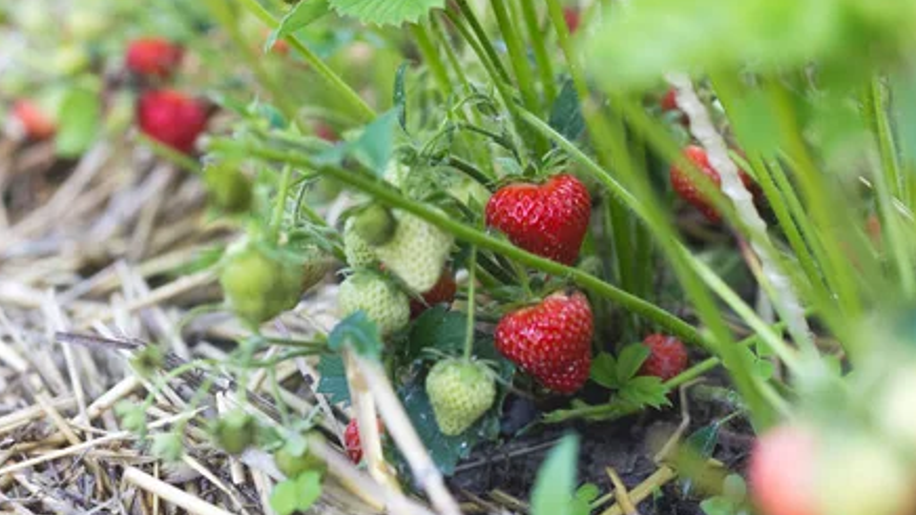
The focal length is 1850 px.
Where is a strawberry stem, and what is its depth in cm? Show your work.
Location: (471, 301)
Opposite edges: (467, 358), (473, 246)
Apparent size = √((473 − 467)² + (358 − 246)²) = 112 px
Physical size ≈ 3.0 cm
Depth = focal length × physical size ÷ apparent size = 1850 × 3.0 ÷ 112 = 49.6 cm
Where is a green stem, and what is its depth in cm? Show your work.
Location: (484, 240)
Opposite edges: (253, 148), (698, 333)
Apparent size = √((698 − 253)² + (333 − 148)²) = 482 px
Physical size ≈ 12.5 cm
Depth = focal length × physical size ÷ apparent size = 1850 × 12.5 ÷ 482 = 48.0 cm
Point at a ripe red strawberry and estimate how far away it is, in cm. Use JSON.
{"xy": [833, 497], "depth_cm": 34.9}
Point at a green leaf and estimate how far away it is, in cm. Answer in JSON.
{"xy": [721, 1], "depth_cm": 36.6}
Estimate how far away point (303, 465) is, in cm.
48.2
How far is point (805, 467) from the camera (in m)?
0.36
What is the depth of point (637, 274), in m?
0.60
